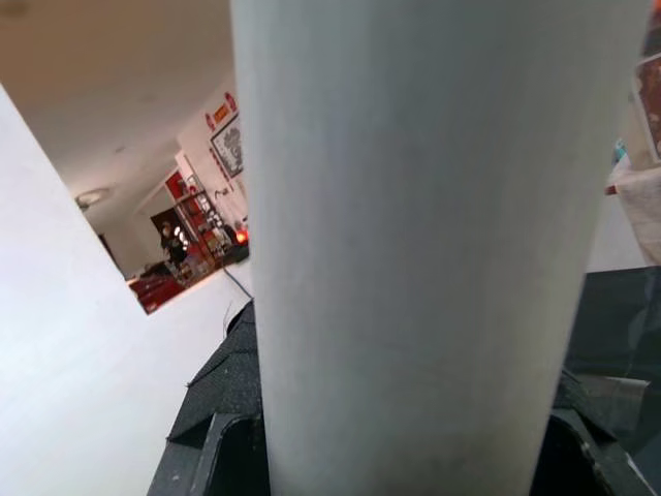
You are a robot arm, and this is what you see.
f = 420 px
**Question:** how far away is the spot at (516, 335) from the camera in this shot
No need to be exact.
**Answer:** Close to 5 cm.

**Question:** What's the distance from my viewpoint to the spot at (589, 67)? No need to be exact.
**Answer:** I'd estimate 4 cm.

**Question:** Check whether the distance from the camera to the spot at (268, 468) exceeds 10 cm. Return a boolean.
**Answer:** false

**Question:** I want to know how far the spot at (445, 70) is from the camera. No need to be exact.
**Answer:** Approximately 4 cm.

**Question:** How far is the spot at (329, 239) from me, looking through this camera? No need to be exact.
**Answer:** The depth is 5 cm.

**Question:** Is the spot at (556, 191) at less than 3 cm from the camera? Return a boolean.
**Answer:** false

